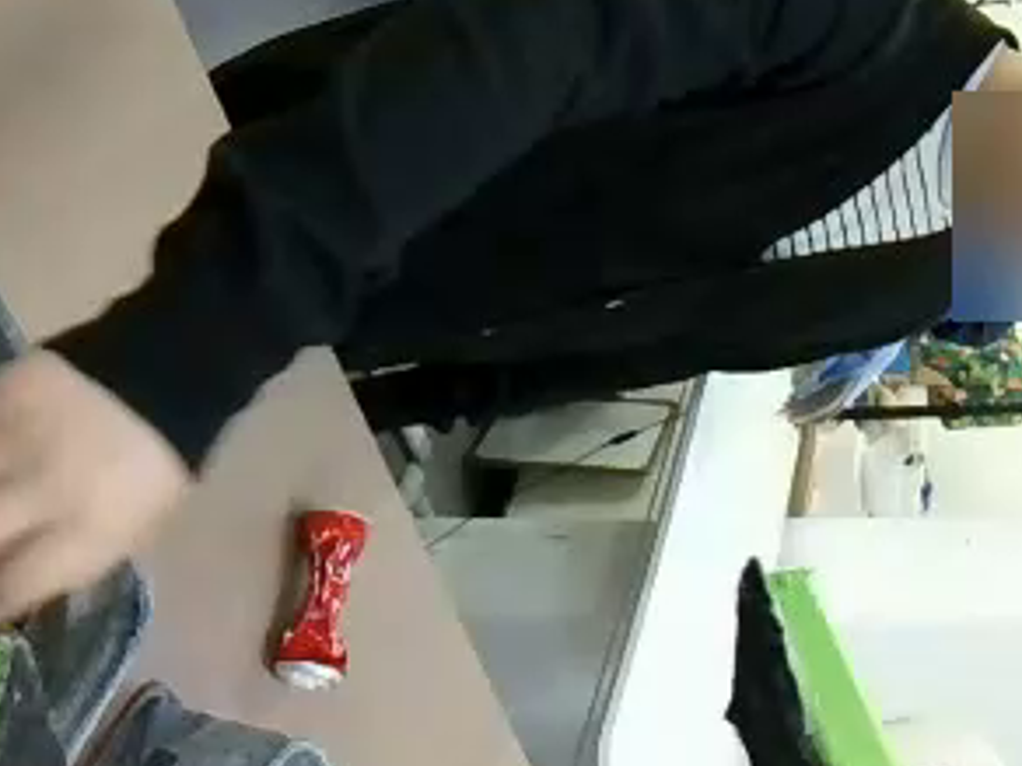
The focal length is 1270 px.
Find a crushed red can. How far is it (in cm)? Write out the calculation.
Position in the image: (309, 655)
Edges: (306, 688), (332, 512)
Span in the image = √((332 - 306)² + (688 - 512)²) = 178 px
Real span ≈ 12.7 cm
Distance from the camera = focal length × real span / span in the image = 1270 × 12.7 / 178 = 90.6 cm
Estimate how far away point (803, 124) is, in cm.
78.9
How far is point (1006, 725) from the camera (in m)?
2.191
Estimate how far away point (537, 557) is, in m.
2.612
